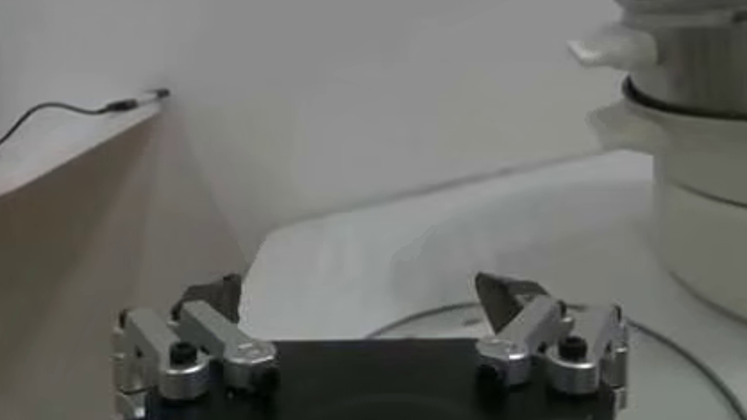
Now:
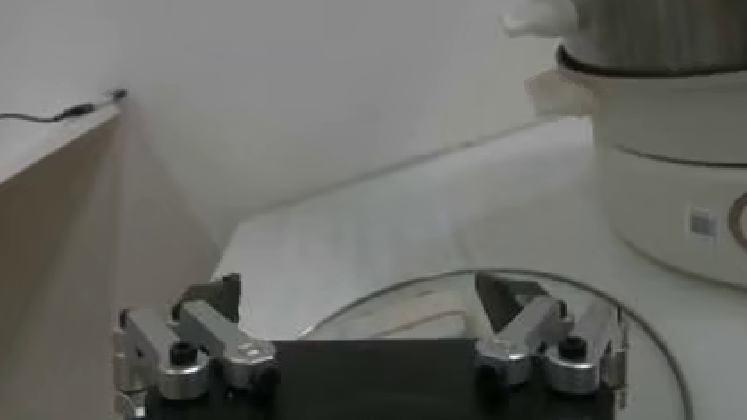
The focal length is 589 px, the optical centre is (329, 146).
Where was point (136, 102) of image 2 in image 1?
[178, 102]
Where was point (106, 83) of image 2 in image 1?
[148, 80]
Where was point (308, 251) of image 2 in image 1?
[342, 266]
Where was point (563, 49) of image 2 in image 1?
[631, 82]
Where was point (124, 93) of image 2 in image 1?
[166, 92]
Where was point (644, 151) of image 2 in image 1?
[714, 193]
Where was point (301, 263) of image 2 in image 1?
[335, 278]
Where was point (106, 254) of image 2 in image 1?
[132, 252]
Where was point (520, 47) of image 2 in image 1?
[570, 78]
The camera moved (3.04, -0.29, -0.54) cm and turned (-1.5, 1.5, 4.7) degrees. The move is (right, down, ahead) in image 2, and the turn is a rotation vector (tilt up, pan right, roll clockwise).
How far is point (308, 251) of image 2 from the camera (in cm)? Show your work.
Same point in image 1: (342, 266)
Lens distortion: small
Without the rotation = (342, 266) rotated by (1.5, -1.5, -4.7) degrees = (336, 249)
Parallax in x = 336 - 308 = 28 px
Pixels from centre = 336 - 329 = 7 px
Depth = (focal length * move right - pixels from centre * move ahead) / parallax = (589 * 3.04 - 7 * (-0.54)) / 28 = (1790.56 - (-3.78)) / 28 = 1794.34 / 28 = 64.1 cm
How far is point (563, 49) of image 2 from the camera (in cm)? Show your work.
Same point in image 1: (631, 82)
Lens distortion: small
Without the rotation = (631, 82) rotated by (1.5, -1.5, -4.7) degrees = (606, 44)
Parallax in x = 606 - 563 = 43 px
Pixels from centre = 606 - 329 = 277 px
Depth = (focal length * move right - pixels from centre * move ahead) / parallax = (589 * 3.04 - 277 * (-0.54)) / 43 = (1790.56 - (-149.58)) / 43 = 1940.14 / 43 = 45.1 cm
